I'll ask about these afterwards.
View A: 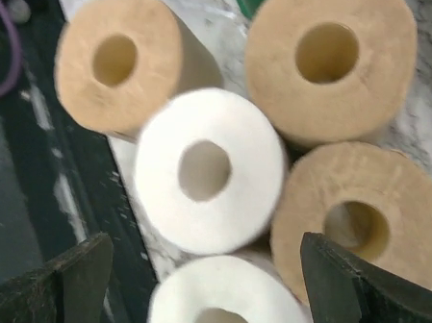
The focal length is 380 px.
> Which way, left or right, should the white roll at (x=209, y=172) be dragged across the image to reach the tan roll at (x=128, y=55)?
Left
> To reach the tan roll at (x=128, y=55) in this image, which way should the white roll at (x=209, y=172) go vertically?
Up
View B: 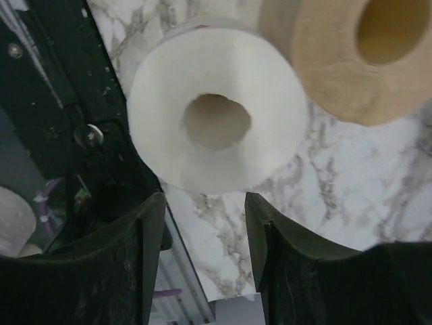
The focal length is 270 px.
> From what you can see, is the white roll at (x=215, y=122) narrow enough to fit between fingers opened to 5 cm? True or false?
False
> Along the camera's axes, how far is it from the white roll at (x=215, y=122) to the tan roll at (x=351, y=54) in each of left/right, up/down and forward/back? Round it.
Right: 8 cm / up: 4 cm / back: 2 cm
